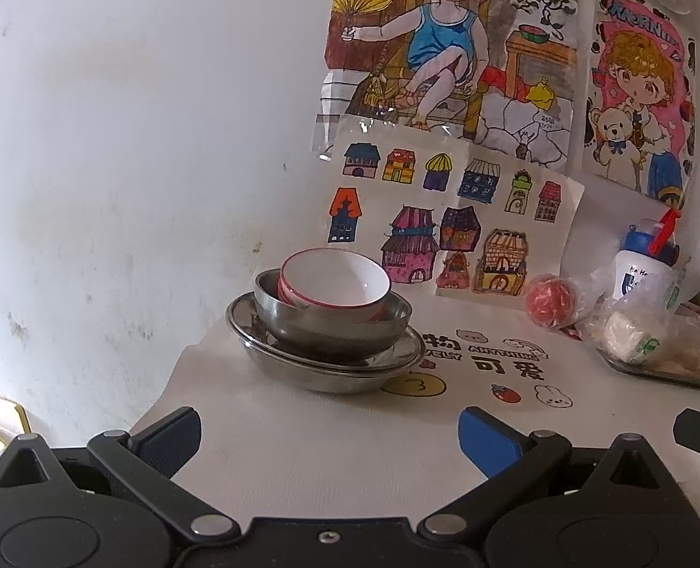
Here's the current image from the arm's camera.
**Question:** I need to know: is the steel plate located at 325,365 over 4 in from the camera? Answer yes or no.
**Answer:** Yes.

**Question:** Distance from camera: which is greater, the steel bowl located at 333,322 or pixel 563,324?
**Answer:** I'd go with pixel 563,324.

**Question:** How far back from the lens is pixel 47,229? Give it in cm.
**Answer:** Close to 56.3 cm.

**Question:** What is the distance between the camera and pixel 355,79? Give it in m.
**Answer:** Estimated at 0.496 m.

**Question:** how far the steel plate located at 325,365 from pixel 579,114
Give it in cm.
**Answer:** Around 53.7 cm, point to point.

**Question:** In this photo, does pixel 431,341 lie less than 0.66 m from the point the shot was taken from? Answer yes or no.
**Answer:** Yes.

